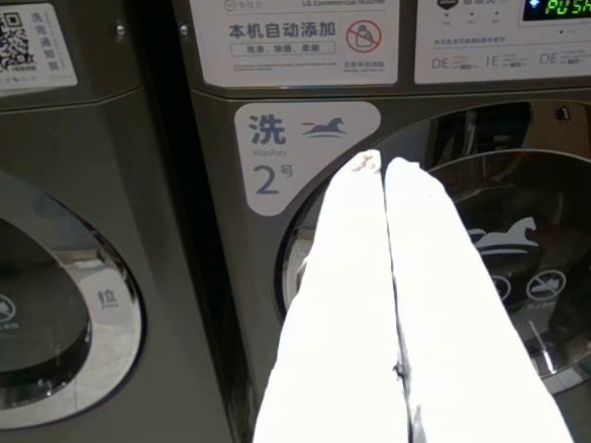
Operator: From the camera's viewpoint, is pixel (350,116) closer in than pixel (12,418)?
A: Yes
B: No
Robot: A
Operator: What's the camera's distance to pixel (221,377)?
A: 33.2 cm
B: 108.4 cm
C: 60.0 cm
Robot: B
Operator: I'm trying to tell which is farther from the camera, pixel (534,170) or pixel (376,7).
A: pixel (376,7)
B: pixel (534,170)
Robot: B
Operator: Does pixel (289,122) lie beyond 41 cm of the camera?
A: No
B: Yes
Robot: B
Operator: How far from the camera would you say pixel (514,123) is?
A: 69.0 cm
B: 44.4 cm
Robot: A
